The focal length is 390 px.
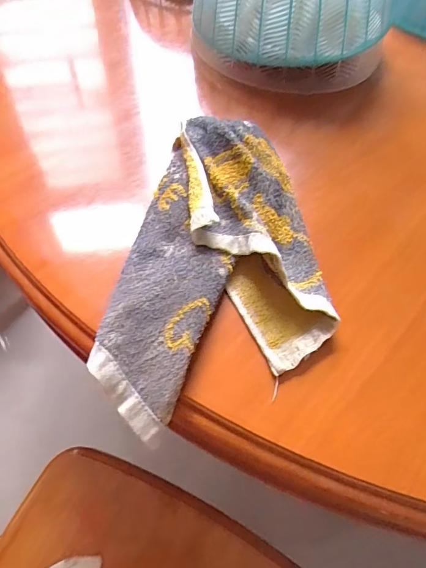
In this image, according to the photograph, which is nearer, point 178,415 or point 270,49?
point 178,415

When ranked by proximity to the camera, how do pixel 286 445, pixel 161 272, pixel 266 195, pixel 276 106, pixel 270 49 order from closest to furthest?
pixel 286 445
pixel 161 272
pixel 266 195
pixel 270 49
pixel 276 106

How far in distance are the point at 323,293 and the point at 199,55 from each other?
1.229 feet

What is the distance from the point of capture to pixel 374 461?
24.3 cm

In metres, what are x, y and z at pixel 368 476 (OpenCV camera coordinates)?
(0.094, 0.117, 0.239)

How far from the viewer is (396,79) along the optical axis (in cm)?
50.4

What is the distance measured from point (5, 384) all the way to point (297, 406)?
1.150 m

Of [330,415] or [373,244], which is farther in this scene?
[373,244]

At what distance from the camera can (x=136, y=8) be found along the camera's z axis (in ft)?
2.106

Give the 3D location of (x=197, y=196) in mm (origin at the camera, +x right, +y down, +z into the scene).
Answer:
(-13, -71, 317)

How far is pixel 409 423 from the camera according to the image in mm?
254

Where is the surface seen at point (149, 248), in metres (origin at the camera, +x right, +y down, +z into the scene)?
(-0.048, -0.027, 0.297)

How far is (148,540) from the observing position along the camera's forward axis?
47.6 cm

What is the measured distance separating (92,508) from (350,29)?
62.9cm

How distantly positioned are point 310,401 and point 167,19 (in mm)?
662

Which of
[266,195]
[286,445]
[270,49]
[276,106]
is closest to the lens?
[286,445]

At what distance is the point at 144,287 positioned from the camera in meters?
0.276

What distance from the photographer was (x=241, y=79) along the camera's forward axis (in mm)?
462

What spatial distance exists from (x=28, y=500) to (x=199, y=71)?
0.593 meters

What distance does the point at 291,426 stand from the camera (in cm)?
25.1

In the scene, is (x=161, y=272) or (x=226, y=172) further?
(x=226, y=172)

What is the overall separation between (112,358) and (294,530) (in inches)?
43.97

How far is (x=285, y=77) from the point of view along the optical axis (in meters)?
0.452
